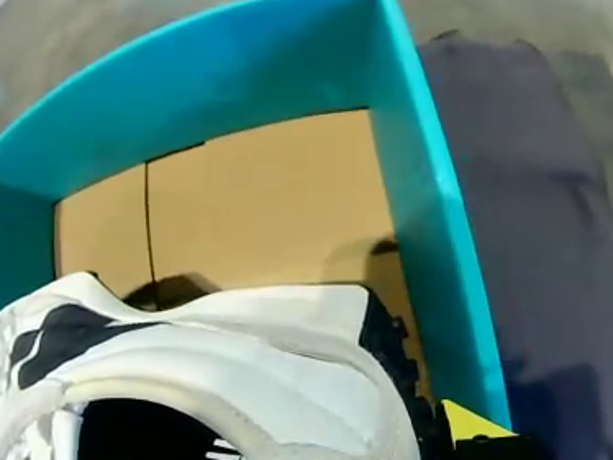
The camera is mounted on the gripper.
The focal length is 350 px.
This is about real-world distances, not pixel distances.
The direct distance between the point at (284, 436) and the point at (584, 171) works out to 13.3 inches.
The direct distance between the point at (538, 151) and the point at (423, 113) works out to 7.9 inches.
The direct distance between the point at (608, 207) and the point at (587, 172) works out to 1.6 inches.
The distance from the camera to the point at (584, 171) is 9.7 inches.
In this photo, of the point at (538, 151) and the point at (423, 113), the more distant one is the point at (538, 151).
